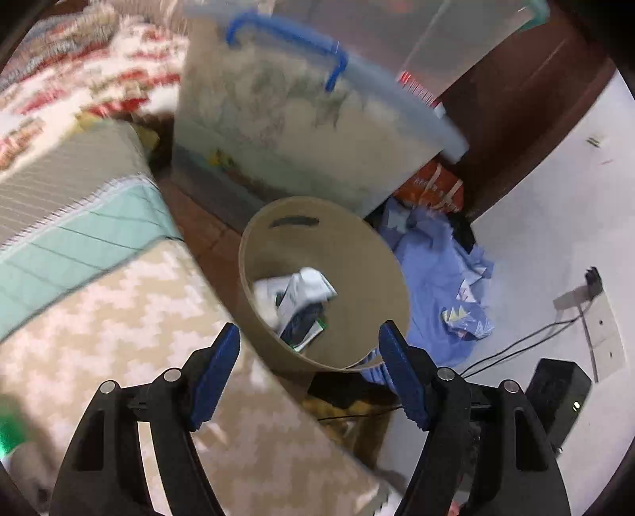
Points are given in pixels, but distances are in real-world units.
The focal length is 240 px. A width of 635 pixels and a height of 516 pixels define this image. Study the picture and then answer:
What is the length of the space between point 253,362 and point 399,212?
66.2cm

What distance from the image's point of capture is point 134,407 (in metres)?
0.06

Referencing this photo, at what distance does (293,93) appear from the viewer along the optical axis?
0.783 ft

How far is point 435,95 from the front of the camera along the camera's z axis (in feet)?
0.80

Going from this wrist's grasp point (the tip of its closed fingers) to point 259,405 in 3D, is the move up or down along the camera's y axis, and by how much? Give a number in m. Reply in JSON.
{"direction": "down", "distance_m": 0.058}

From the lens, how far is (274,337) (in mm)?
182

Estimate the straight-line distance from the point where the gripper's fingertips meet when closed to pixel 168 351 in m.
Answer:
0.10

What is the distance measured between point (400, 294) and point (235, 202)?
0.31 meters

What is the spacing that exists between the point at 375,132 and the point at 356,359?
0.27 meters

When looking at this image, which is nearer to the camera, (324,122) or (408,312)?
(324,122)

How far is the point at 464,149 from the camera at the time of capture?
22.5cm

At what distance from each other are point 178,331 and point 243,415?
0.07 meters

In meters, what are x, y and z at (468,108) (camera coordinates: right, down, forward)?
(0.656, -0.668, 0.700)

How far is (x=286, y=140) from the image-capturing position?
0.29 m

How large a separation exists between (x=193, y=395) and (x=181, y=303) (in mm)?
110

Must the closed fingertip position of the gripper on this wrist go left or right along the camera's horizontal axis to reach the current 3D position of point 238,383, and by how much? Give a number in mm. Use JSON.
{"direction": "left", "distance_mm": 49}

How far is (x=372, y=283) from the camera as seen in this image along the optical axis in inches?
13.07

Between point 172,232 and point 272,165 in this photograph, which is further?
point 272,165

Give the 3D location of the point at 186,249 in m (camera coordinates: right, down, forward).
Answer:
(-0.104, -0.015, 0.184)

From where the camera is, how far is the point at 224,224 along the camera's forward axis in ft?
1.54

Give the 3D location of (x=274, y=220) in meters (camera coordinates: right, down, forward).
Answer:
(-0.044, -0.055, 0.284)

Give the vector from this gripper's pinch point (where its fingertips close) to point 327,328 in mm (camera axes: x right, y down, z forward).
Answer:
(24, 59, 234)

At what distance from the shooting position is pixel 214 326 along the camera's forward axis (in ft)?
0.52

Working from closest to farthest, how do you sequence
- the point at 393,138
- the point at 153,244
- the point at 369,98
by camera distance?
the point at 153,244, the point at 369,98, the point at 393,138

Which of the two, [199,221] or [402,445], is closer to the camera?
[199,221]

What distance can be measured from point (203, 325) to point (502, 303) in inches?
30.78

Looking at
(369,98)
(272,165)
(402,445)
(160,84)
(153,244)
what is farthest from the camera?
(402,445)
